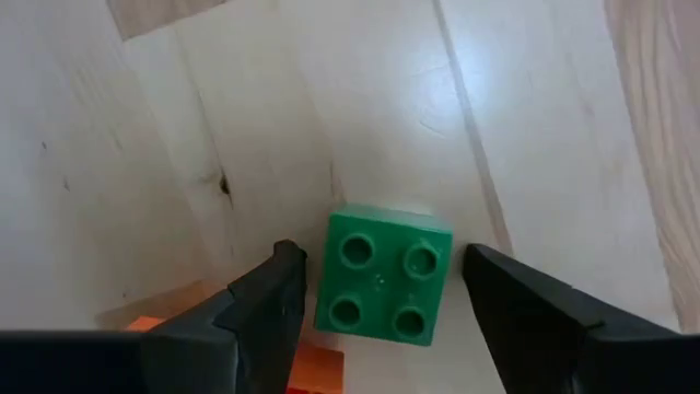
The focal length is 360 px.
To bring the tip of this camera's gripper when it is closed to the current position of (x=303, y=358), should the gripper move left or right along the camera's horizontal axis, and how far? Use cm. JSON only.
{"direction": "left", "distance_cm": 2.5}

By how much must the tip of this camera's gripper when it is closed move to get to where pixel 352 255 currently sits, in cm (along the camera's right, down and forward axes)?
(-1.1, -0.5, -2.3)

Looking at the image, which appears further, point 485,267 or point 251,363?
point 485,267

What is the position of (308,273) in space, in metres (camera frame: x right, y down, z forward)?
(-0.014, 0.021, 0.104)

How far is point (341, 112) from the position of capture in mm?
97

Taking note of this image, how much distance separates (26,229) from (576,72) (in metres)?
0.16

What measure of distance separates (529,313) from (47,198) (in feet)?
0.43

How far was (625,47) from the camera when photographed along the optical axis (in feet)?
0.31

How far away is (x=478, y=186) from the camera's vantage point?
10.0 centimetres

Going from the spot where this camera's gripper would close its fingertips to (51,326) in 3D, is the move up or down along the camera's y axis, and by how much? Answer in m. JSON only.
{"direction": "down", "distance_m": 0.020}

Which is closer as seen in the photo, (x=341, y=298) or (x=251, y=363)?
(x=251, y=363)

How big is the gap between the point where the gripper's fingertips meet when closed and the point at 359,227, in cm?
2.9

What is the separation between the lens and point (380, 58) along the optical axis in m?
0.10

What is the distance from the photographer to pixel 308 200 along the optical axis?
0.330 feet

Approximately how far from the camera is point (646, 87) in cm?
9.5

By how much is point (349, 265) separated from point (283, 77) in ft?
0.17

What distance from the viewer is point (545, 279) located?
0.256 feet

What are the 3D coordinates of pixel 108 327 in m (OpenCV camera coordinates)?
(-0.075, 0.039, 0.107)

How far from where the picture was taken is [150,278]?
0.10 m

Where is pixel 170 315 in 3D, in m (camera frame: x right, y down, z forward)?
(-0.056, 0.035, 0.106)

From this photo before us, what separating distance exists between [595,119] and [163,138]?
0.12 m

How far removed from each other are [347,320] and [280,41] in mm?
75

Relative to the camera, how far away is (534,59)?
0.09m

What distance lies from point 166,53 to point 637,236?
0.14 metres

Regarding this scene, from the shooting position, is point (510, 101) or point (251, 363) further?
point (510, 101)
